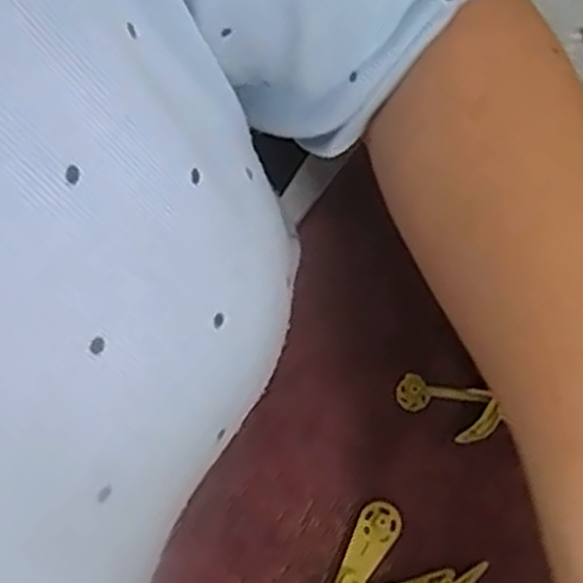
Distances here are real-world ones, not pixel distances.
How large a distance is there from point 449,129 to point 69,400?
0.14 metres

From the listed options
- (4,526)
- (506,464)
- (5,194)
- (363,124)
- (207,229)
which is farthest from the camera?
(506,464)

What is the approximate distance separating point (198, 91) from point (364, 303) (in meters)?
0.13

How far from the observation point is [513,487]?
13.50 inches

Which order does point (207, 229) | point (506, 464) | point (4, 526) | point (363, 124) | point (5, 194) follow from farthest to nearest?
point (506, 464)
point (363, 124)
point (207, 229)
point (4, 526)
point (5, 194)

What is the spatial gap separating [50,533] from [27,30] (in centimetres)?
13.6

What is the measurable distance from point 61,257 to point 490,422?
192 millimetres

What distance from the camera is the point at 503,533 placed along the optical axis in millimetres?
334

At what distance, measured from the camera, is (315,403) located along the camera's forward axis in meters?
0.35

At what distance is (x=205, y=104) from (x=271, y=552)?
0.17m

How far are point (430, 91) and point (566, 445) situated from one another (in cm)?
12.9

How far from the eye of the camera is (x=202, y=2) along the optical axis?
0.26 meters

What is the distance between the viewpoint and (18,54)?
0.679 ft

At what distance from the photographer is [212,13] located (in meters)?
0.26

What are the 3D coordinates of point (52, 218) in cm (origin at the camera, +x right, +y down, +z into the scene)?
(-6.0, -1.9, 22.1)

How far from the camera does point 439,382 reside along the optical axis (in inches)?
13.97

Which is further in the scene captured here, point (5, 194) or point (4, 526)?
point (4, 526)

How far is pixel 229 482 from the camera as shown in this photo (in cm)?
34.5

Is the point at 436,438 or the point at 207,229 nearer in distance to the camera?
the point at 207,229

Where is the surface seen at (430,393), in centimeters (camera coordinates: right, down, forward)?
(5.8, 4.2, 35.2)

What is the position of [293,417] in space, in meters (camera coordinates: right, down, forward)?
(0.001, 0.051, 0.351)

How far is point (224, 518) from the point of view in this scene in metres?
0.34

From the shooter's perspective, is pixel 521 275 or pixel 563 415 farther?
pixel 521 275
